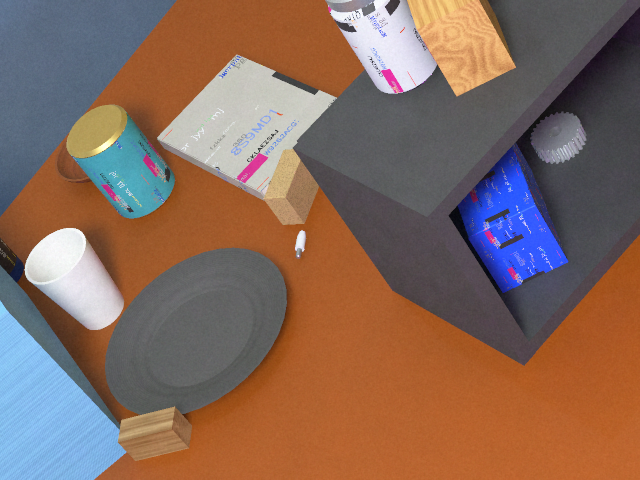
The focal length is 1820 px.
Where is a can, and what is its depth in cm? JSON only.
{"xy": [121, 161], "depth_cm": 190.6}
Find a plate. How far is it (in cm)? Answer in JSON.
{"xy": [196, 331], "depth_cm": 180.4}
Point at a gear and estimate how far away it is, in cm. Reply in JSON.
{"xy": [558, 137], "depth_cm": 170.0}
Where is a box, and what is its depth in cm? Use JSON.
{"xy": [511, 223], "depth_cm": 157.6}
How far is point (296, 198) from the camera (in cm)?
182.7
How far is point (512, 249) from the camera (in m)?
1.597
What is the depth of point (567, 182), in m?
1.683
